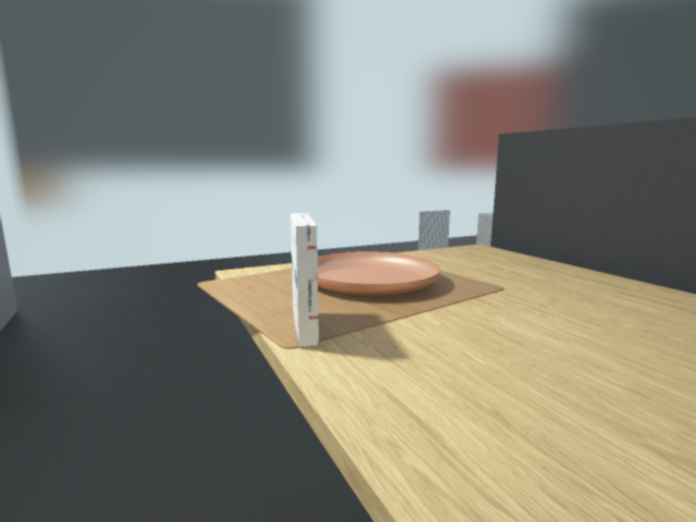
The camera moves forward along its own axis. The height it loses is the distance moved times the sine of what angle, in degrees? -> 13
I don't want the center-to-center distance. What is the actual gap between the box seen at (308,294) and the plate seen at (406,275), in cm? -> 6.8
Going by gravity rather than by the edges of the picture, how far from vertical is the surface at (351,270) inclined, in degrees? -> 88
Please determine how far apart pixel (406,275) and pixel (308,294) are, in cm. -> 34.4
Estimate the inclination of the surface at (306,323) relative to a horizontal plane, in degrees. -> 90
